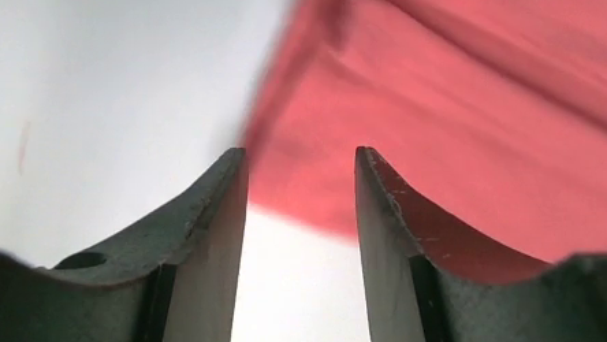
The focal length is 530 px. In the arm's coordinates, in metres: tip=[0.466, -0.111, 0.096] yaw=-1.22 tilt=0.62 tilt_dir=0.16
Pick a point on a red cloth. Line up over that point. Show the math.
Red cloth: at (520, 26)
Spot straight below the gripper: (273, 84)
Offset right in the picture ~ 0.107 m
Offset up in the picture ~ 0.023 m
Picture right, in the arm's axes = (cos(yaw), sin(yaw)) = (cos(-1.22), sin(-1.22)) = (0.344, -0.939)
Picture up, in the arm's axes = (-sin(yaw), cos(yaw)) = (0.939, 0.344)
Move = offset right * picture right + offset up * picture up = 0.107 * (0.344, -0.939) + 0.023 * (0.939, 0.344) = (0.058, -0.093) m
New position = tip + move = (0.466, -0.111) + (0.058, -0.093) = (0.524, -0.204) m
Distance to move = sqrt(0.058**2 + (-0.093)**2) = 0.110 m
Lined up already (within 0.02 m)? 0.110 >= 0.02, so no
